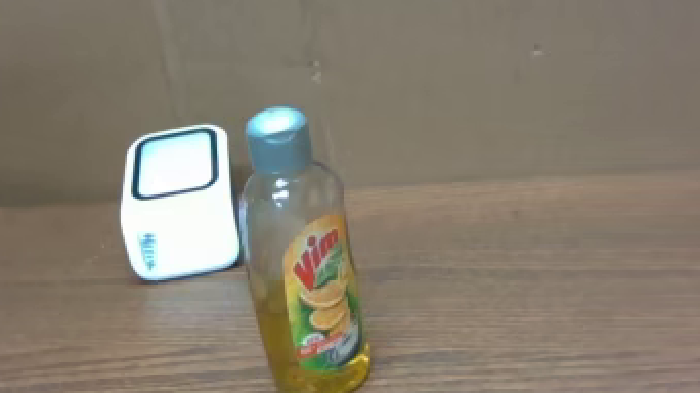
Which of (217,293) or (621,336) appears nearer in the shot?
(621,336)

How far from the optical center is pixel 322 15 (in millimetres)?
584

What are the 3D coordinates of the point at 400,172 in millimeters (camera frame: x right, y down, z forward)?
(46, -22, 632)

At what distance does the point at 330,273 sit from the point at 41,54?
469 millimetres

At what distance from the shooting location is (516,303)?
0.434 metres

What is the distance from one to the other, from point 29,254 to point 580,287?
0.483 metres

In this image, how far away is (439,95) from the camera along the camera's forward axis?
0.594 metres

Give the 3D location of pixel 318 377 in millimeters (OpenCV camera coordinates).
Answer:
(-18, 99, 359)

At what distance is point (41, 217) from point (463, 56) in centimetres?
46.5

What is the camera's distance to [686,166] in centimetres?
57.9

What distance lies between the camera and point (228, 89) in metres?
0.630

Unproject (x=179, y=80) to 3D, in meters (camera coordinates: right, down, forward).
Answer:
(-0.166, -0.111, 0.638)

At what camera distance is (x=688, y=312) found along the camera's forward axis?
0.404m

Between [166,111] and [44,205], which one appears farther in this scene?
[44,205]

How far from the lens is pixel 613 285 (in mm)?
439

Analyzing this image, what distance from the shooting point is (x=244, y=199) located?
34.2cm

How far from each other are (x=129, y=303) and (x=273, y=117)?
0.822 feet

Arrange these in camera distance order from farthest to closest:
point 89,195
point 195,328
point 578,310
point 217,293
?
point 89,195
point 217,293
point 195,328
point 578,310

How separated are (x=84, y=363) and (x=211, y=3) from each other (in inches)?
13.19

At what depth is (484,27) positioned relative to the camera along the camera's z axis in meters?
0.563

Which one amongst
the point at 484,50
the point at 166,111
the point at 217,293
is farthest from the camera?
the point at 166,111

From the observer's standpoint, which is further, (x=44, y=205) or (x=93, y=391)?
(x=44, y=205)

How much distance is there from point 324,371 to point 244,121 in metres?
0.340
